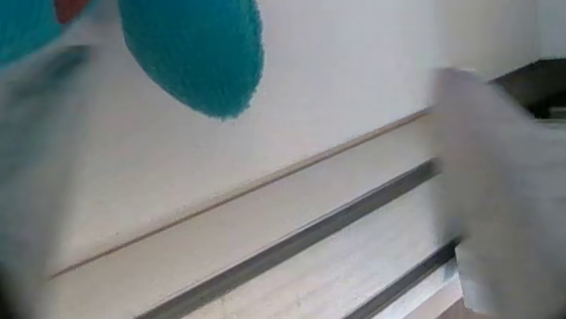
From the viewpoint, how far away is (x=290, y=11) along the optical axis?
212mm

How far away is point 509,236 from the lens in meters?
0.10

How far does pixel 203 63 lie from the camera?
0.398ft

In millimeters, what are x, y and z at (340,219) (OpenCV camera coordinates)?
(21, 23, 245)

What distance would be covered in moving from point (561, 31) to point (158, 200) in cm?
22.9

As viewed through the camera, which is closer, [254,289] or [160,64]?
[160,64]

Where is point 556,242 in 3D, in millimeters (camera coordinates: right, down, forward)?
(39, 11, 93)

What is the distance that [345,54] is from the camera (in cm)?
23.2

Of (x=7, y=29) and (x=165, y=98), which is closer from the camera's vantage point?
(x=7, y=29)

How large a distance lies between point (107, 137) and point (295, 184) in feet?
0.28

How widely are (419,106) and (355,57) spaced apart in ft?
0.14

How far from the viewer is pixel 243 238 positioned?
0.21 m

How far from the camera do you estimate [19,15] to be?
8.2 centimetres

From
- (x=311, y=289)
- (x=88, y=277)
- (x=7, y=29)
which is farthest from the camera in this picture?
(x=311, y=289)

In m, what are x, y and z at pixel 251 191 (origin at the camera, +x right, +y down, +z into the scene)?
(-0.012, 0.011, 0.213)

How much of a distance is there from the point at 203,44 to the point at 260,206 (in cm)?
10.7

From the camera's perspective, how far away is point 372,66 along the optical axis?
9.53 inches

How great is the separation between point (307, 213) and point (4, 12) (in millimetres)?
165

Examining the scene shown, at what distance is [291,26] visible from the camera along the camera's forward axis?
0.21 meters

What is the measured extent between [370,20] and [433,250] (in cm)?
11.1

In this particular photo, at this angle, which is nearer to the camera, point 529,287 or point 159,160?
point 529,287

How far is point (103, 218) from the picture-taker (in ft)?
0.56

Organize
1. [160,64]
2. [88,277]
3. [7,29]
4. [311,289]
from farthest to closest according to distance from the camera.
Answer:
[311,289], [88,277], [160,64], [7,29]
